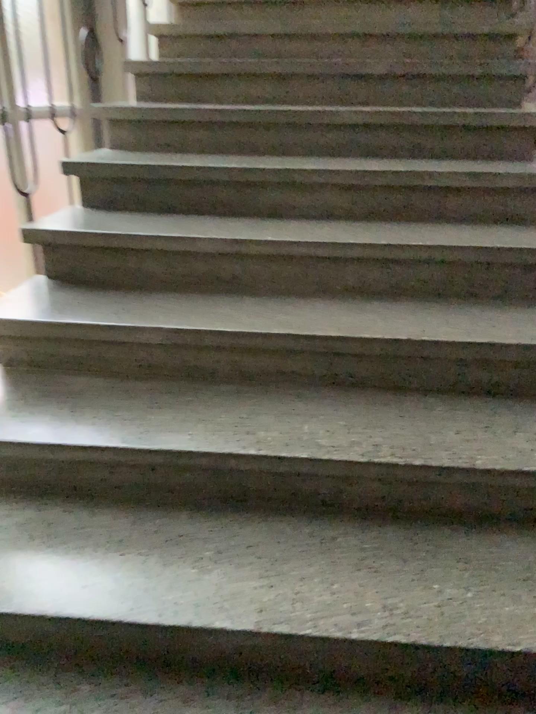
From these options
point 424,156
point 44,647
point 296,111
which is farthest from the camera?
point 296,111

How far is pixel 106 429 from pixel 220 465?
273mm

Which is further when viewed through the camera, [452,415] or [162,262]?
[162,262]

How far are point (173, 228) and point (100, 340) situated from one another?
433 millimetres

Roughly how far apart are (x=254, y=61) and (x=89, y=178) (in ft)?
3.12

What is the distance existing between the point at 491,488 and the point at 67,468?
3.06 ft

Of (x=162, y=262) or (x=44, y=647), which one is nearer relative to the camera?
(x=44, y=647)

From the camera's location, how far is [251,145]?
222cm

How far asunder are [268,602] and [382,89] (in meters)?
1.97

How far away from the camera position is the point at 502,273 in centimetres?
168

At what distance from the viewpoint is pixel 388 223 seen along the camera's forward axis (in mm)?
1822

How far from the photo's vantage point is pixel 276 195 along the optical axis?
1978 mm

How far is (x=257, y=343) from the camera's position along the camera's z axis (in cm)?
150

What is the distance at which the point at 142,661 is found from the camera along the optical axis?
1120 millimetres

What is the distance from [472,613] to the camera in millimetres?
1057

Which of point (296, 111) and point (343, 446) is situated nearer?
point (343, 446)

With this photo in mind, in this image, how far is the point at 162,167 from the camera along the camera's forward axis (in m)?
2.12

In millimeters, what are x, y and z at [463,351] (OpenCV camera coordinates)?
(478, 5, 1438)

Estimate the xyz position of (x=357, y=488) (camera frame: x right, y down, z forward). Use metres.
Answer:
(0.20, 0.30, 1.29)

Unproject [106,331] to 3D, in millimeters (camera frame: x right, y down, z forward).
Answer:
(-414, -45, 1522)

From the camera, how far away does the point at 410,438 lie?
131 centimetres

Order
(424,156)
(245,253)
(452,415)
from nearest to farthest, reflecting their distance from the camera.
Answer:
(452,415) → (245,253) → (424,156)

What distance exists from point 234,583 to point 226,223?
3.46 ft
